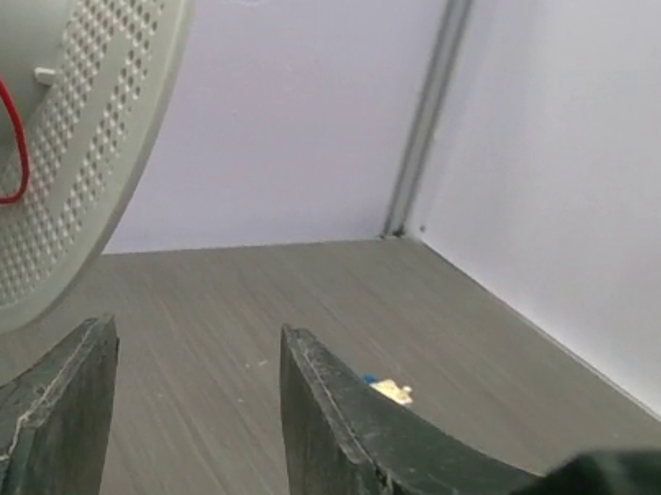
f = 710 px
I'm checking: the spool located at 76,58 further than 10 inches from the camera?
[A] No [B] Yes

A

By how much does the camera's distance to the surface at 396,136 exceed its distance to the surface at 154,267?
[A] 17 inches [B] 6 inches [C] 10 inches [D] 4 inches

C

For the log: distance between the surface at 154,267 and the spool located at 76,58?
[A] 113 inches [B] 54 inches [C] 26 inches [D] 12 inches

C

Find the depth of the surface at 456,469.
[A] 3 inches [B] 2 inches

A

